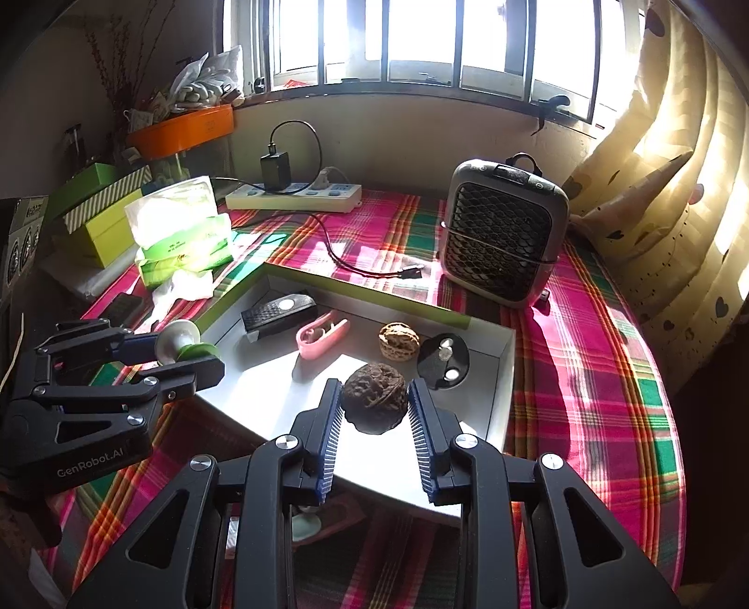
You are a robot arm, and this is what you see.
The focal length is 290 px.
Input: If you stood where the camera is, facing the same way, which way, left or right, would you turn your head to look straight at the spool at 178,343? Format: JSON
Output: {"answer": "left"}
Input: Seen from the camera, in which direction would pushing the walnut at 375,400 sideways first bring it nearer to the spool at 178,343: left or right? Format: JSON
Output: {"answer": "left"}
